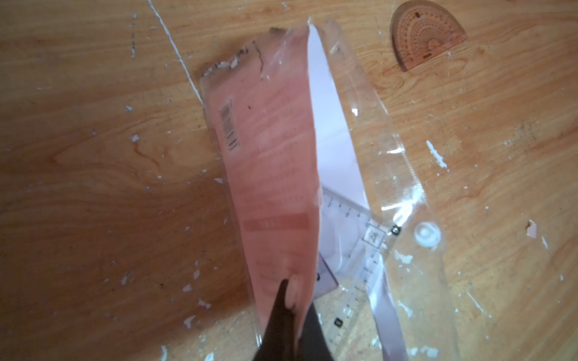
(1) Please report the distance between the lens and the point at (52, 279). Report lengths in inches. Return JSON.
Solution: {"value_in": 4}
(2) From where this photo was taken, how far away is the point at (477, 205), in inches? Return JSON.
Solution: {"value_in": 7}
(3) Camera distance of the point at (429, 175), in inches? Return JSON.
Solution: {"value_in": 7}
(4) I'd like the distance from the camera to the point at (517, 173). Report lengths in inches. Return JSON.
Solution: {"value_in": 8}
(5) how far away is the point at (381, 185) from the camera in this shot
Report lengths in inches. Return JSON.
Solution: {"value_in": 6}
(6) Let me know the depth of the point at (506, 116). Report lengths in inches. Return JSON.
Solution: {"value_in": 8}
